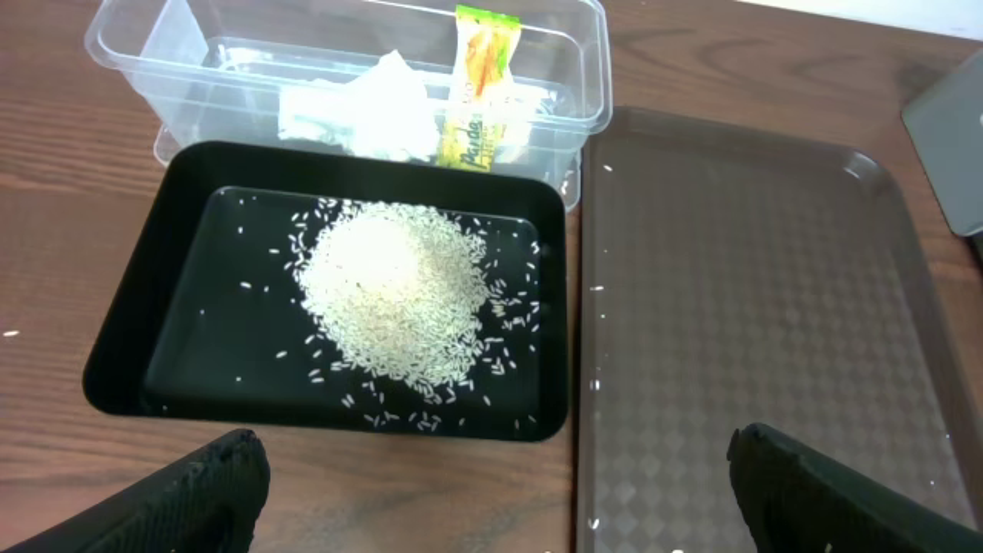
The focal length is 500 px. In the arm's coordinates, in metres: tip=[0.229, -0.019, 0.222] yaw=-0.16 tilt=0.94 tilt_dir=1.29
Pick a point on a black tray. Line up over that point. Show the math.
Black tray: at (195, 332)
Going straight down, the gripper lands at: (430, 506)
Error right in the image ~ -0.160 m
Error up in the image ~ 0.101 m
Image right, in the arm's axes = (cos(yaw), sin(yaw)) = (cos(-0.16), sin(-0.16)) = (0.987, -0.159)
Image up, in the arm's axes = (-sin(yaw), cos(yaw)) = (0.159, 0.987)
Move = error right * image right + error up * image up = -0.160 * (0.987, -0.159) + 0.101 * (0.159, 0.987) = (-0.142, 0.125) m
Goal = tip + move = (0.229, -0.019) + (-0.142, 0.125) = (0.087, 0.106) m
Distance to move = sqrt((-0.142)**2 + 0.125**2) = 0.189 m
Lined up already (within 0.02 m)? 0.189 >= 0.02, so no
